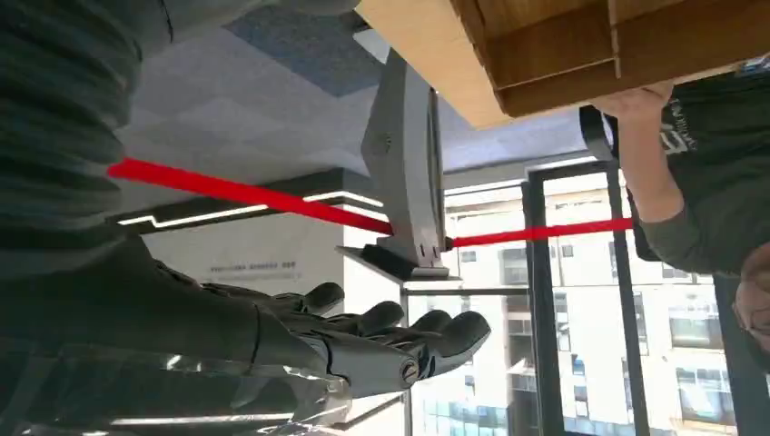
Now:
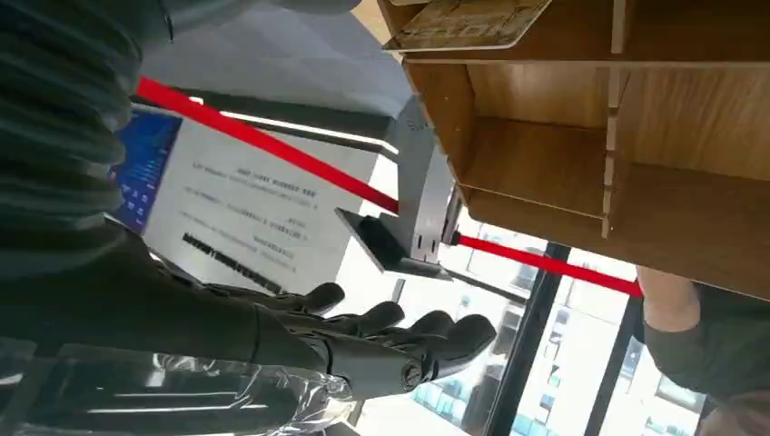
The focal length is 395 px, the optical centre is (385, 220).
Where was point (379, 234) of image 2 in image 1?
[384, 256]
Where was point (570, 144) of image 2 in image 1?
[568, 25]
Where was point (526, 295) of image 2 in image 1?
[525, 286]
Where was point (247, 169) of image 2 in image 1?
[219, 265]
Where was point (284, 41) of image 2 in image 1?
[225, 128]
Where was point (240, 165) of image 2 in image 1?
[211, 264]
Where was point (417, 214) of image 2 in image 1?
[411, 225]
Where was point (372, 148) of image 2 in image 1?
[335, 201]
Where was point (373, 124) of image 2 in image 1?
[329, 179]
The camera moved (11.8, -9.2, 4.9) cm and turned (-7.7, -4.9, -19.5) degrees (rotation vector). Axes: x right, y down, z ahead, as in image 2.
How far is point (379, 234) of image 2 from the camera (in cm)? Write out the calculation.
Match in image 1: (384, 256)
Lens distortion: small
With the camera's turn undone = (384, 256) rotated by (7.7, 4.9, 19.5) degrees = (414, 207)
Parallax in x = 414 − 379 = 35 px
Pixels from centre = 414 − 385 = 29 px
Depth = (focal length × move right − pixels from centre × move ahead) ÷ parallax = (395 × 11.8 − 29 × 4.9) ÷ 35 = (4661 − 142.1) ÷ 35 = 4518.9 ÷ 35 = 129.1 cm
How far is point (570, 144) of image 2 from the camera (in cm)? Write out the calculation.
Match in image 1: (568, 25)
Lens distortion: small
With the camera's turn undone = (568, 25) rotated by (7.7, 4.9, 19.5) degrees = (698, 32)
Parallax in x = 698 − 570 = 128 px
Pixels from centre = 698 − 385 = 313 px
Depth = (focal length × move right − pixels from centre × move ahead) ÷ parallax = (395 × 11.8 − 313 × 4.9) ÷ 128 = (4661 − 1533.7) ÷ 128 = 3127.3 ÷ 128 = 24.4 cm
